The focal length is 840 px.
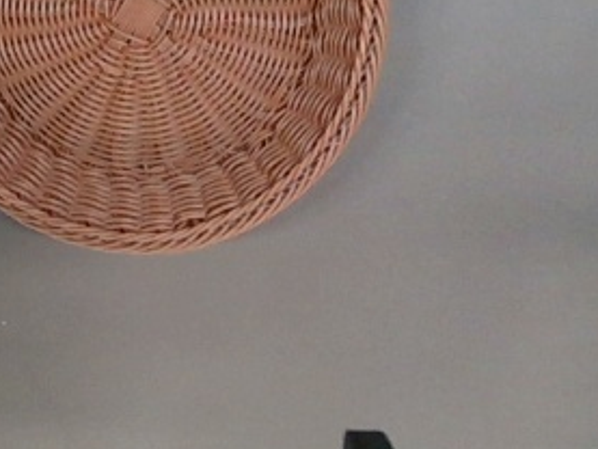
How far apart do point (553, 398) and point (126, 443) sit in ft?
1.05

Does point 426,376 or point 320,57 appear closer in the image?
point 320,57

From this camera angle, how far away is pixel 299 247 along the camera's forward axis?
0.60 meters

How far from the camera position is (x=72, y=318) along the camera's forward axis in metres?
0.60

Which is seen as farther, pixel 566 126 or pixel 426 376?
pixel 426 376

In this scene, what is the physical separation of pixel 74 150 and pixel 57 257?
3.36 inches

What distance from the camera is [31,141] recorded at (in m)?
0.53

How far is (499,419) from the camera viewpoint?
661mm

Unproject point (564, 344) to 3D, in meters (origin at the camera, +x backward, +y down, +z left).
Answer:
(-0.644, 0.085, -0.187)

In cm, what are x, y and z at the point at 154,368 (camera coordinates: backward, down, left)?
(-61.7, 10.6, 10.8)

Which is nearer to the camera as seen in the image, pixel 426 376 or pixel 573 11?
pixel 573 11

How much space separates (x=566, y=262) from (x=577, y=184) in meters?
0.06

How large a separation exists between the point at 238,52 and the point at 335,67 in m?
0.06

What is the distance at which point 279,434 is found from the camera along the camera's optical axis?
647mm

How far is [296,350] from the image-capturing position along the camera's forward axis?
625 millimetres

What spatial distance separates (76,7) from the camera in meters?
0.51

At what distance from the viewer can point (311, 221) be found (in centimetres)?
59.1

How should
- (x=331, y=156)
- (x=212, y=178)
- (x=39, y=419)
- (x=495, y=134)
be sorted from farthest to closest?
(x=39, y=419), (x=495, y=134), (x=212, y=178), (x=331, y=156)

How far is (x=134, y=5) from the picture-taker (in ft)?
1.68

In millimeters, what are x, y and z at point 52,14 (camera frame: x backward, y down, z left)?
(-510, -134, 156)

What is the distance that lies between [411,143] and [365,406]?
20.3 centimetres

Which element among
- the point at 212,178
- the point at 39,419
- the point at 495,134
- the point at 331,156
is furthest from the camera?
the point at 39,419

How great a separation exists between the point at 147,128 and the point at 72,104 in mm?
52
